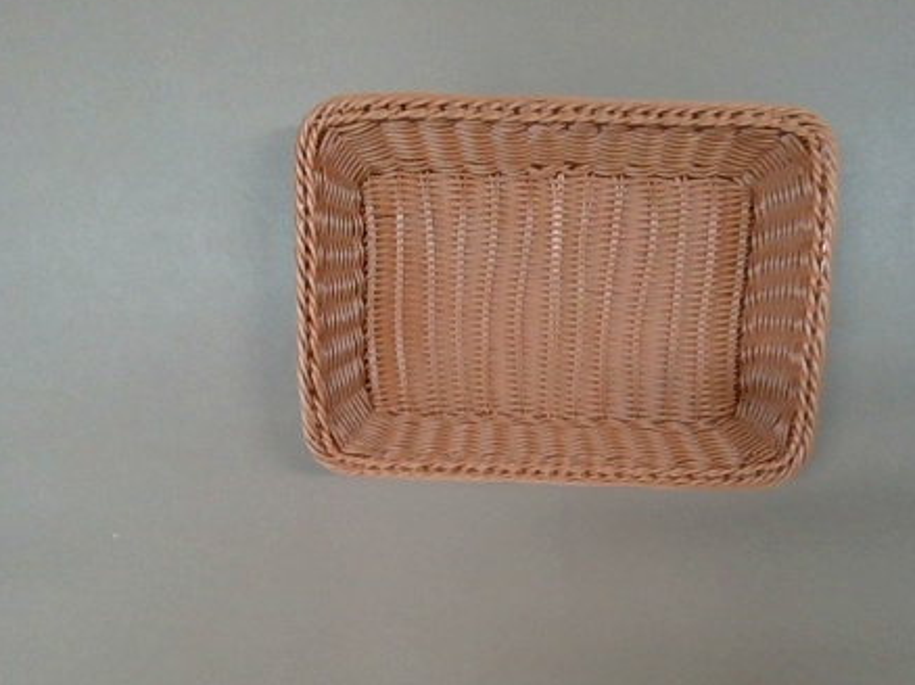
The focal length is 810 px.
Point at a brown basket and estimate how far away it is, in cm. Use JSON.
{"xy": [554, 287], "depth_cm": 58.8}
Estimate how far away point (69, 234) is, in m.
0.592
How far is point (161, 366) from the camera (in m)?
0.610
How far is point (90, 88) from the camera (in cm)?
57.2
